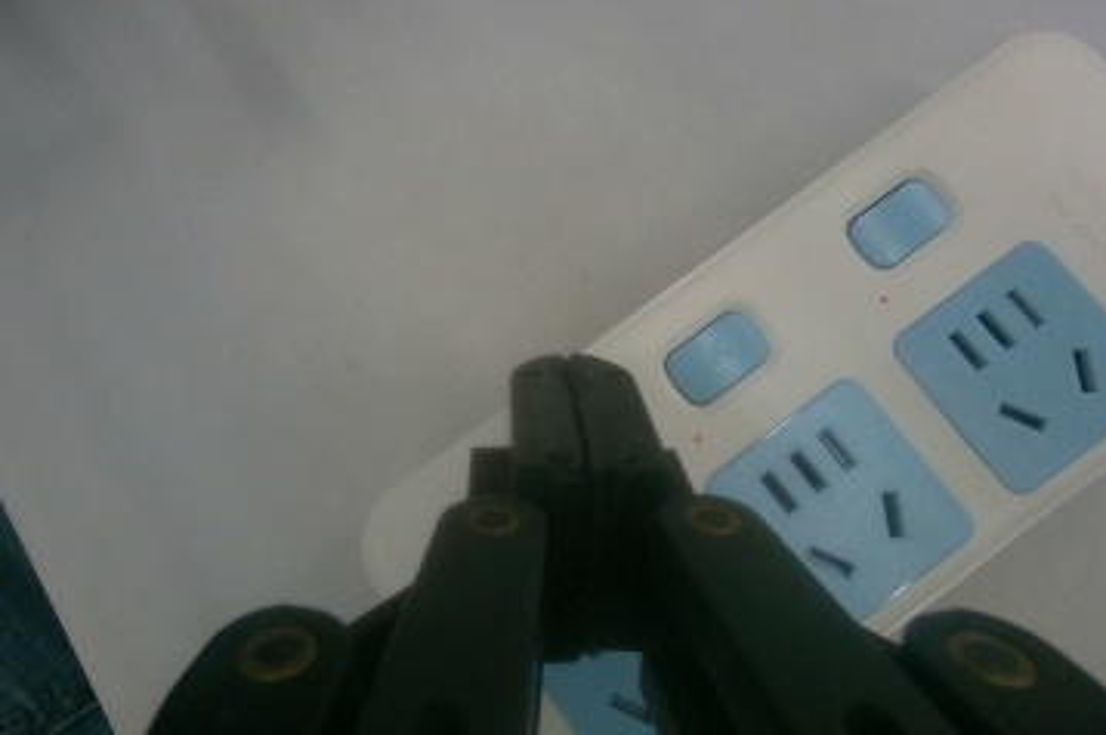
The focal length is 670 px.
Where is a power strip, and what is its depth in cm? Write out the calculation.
Position in the image: (894, 372)
Opposite edges: (828, 173), (1068, 495)
Size in pixels = sqrt((1068 - 828)**2 + (495 - 173)**2) = 402 px
Actual size ~ 6.9 cm
Depth = focal length * actual size / size in pixels = 670 * 6.9 / 402 = 11.5 cm
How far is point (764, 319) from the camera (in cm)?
12.3
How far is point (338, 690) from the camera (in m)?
0.052
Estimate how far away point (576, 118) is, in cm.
16.1
